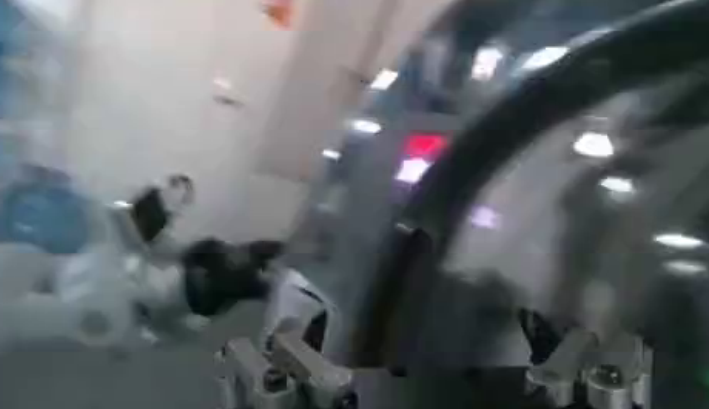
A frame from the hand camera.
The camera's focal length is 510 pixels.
Question: What is the distance between the camera and the spot at <17, 57>, in meters?
Answer: Approximately 1.42 m

Question: Estimate depth: the spot at <224, 178>. In meters, please.
Answer: Approximately 1.65 m

Question: Find out if the spot at <285, 121> is farther than 1 m from the camera
Answer: Yes

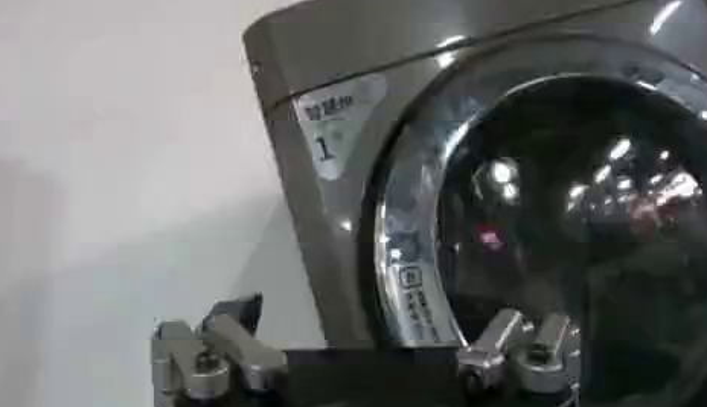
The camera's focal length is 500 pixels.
Question: What is the distance between the camera and the spot at <500, 183>, in meters?
Answer: Approximately 0.67 m

Question: Estimate depth: the spot at <567, 229>. In meters, please.
Answer: Approximately 0.68 m

Question: Find out if the spot at <559, 166> is farther than 0.5 m from the camera
Answer: Yes

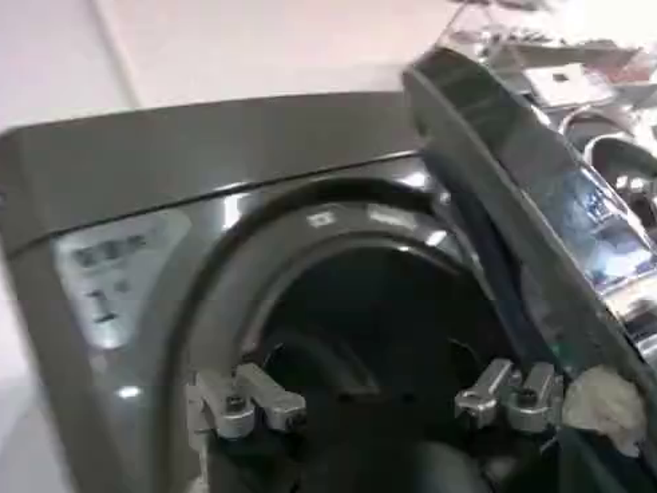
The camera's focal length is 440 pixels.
Question: What is the distance between the camera and the spot at <12, 456>, in meters?
Answer: Approximately 0.94 m

Question: Estimate depth: the spot at <173, 394>. In meters, please.
Answer: Approximately 0.41 m

Question: Find out if the spot at <348, 249> is farther than 0.84 m from the camera
Answer: No

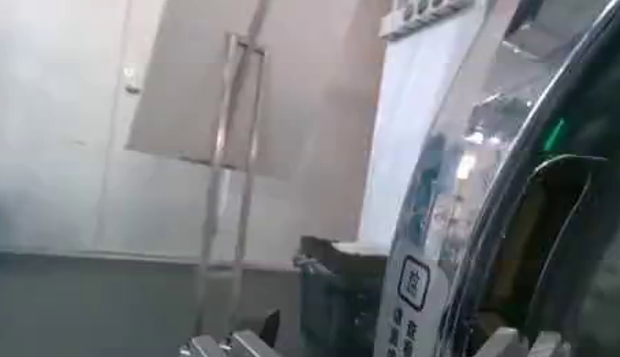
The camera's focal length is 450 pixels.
Question: What is the distance between the camera and the spot at <277, 197>, in meters?
Answer: Approximately 3.48 m

Question: Estimate depth: the spot at <268, 15>. In meters, please.
Answer: Approximately 1.42 m

Question: Find out if the spot at <23, 352> is farther than 0.7 m from the camera
Answer: Yes

